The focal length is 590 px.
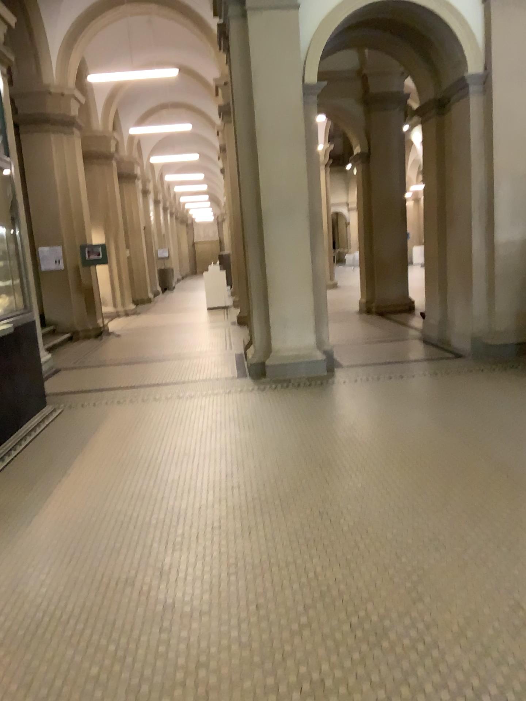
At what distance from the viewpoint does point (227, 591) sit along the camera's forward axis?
8.31 feet

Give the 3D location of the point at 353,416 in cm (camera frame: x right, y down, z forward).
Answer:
(75, 57, 493)

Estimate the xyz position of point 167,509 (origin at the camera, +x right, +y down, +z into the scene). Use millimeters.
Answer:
(-563, 935, 3396)

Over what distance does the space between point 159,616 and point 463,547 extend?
4.65 feet

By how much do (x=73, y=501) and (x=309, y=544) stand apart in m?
1.57

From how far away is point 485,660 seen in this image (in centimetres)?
203

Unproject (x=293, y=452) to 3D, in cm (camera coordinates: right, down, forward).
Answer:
(21, 74, 421)

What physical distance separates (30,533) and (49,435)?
1.80 meters

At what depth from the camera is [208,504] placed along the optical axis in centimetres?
344

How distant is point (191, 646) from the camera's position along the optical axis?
220 cm

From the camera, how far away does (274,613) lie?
2.36 m

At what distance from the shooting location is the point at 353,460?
156 inches

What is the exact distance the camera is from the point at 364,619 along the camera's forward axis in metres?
2.29

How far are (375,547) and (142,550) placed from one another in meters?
1.15

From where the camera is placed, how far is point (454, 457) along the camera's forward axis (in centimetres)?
390

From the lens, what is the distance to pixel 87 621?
7.86ft
